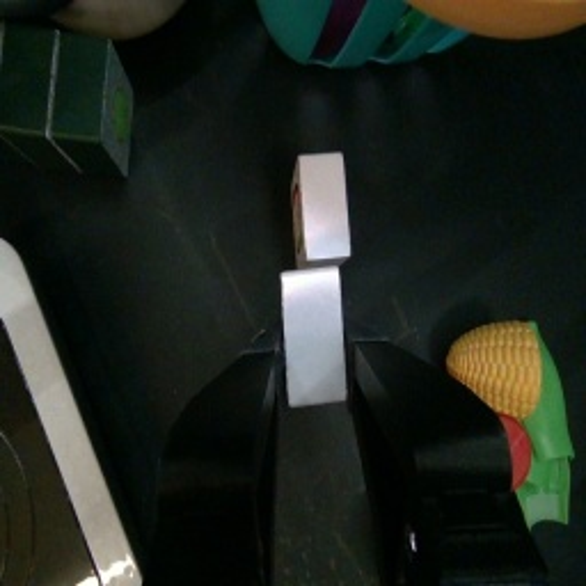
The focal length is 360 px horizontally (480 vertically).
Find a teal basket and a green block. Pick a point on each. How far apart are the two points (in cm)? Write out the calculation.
Teal basket: pixel (330, 33), depth ≈ 16.4 cm
Green block: pixel (92, 113), depth ≈ 15.5 cm
Difference across the image ≈ 10.9 cm
Depth difference = 16.4 - 15.5 = 0.9 cm
Total distance = √(difference across the image² + depth difference²) = √(10.9² + 0.9²) = 10.9 cm
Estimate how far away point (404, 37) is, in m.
0.178
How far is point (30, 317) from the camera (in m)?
0.161
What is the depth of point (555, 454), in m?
0.182
